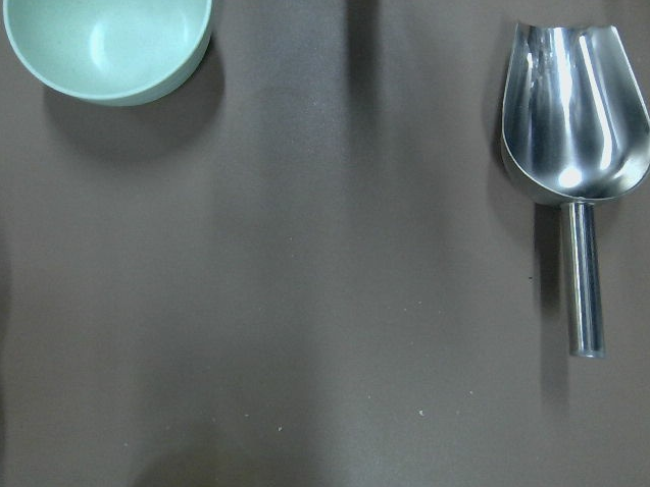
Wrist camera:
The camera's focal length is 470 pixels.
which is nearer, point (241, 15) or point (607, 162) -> Point (607, 162)
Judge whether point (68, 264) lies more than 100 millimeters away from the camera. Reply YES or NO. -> YES
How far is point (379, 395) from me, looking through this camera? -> About 324 millimeters
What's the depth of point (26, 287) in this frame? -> About 337 millimeters
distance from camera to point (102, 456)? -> About 323 millimeters
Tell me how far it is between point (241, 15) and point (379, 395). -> About 297 millimeters
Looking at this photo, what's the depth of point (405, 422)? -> About 322 millimeters
